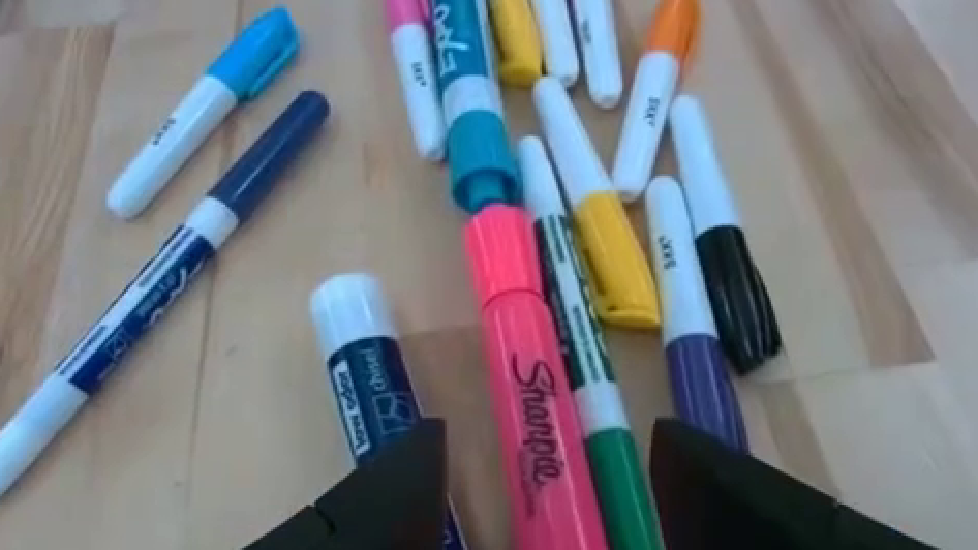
Should you shift left or right to be lined up with the green marker @ (625, 517)?
A) right
B) left
A) right
how far in front of the tool tip is the green marker @ (625, 517), along the approach
17 mm.
How far must the arm move sideways so the gripper is aligned with the blue-and-white marker @ (371, 381)?
A) right by 37 mm
B) left by 37 mm
B) left by 37 mm
How far away along the pointing direction is the blue-and-white marker @ (371, 381) from the gripper fingertips?
A) 35 mm
B) 70 mm
A) 35 mm
Give the distance from the end effector fingertips to the pink Sharpie @ (542, 402).
A) 15 mm
B) 32 mm
B) 32 mm
